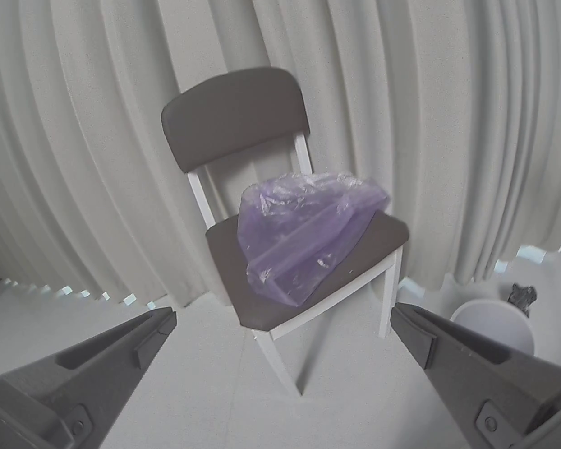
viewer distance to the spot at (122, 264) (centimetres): 87.5
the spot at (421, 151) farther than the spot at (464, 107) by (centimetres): 15.0
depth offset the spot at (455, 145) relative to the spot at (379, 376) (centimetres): -11.6
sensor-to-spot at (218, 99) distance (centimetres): 51.7
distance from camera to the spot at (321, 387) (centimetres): 61.4
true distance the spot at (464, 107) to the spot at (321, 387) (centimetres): 83.6
